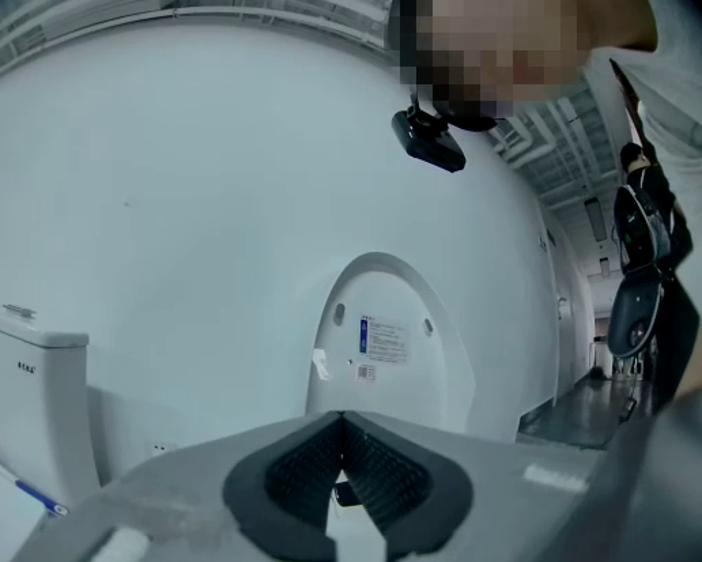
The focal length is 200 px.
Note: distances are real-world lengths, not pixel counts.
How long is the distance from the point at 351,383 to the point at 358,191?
56.0 centimetres

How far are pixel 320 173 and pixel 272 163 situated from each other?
144 mm

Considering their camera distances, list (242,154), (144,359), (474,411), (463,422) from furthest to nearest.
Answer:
(474,411), (242,154), (463,422), (144,359)

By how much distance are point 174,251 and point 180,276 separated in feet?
0.22

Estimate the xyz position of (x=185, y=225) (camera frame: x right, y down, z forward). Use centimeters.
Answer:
(-39.2, -14.7, 40.4)

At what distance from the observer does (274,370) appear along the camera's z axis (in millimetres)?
405

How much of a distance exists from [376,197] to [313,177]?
212mm

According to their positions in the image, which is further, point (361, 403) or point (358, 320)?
point (358, 320)

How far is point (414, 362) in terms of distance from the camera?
1.568 ft

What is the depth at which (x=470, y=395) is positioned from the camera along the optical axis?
42.1 cm

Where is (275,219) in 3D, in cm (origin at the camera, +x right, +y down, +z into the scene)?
(-19.1, -16.1, 50.1)

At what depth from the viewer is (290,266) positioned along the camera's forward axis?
0.48 meters

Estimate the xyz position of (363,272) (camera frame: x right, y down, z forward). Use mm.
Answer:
(33, -21, 526)

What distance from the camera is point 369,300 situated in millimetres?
498

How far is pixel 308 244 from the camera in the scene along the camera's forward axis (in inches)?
20.45

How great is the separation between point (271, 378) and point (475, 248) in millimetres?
955

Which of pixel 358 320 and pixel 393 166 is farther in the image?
pixel 393 166

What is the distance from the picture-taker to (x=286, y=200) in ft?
1.73

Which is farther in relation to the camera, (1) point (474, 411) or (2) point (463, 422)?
(1) point (474, 411)

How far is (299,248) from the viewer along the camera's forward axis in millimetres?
507

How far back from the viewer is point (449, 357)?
499mm

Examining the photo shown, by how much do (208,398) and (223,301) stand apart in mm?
217

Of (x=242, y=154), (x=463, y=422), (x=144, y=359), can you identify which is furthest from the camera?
(x=242, y=154)
